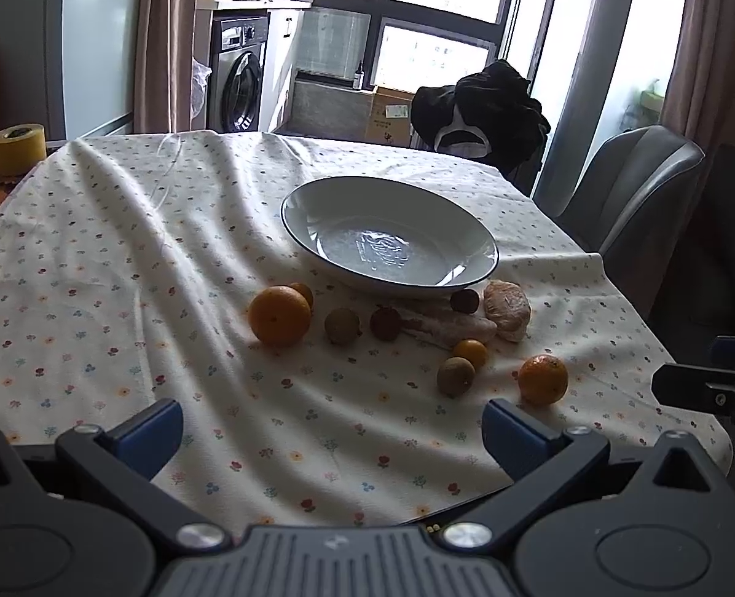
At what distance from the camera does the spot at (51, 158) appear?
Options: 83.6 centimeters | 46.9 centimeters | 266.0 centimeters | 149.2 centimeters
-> 46.9 centimeters
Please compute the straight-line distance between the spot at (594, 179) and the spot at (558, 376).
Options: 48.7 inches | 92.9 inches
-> 48.7 inches
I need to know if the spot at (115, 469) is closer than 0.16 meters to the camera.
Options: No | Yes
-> Yes
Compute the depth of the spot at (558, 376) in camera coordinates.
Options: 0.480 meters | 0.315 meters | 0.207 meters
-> 0.315 meters
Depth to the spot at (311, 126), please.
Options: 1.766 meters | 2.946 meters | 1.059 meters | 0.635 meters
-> 2.946 meters
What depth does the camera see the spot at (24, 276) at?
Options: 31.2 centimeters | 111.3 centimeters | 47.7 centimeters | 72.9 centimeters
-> 31.2 centimeters
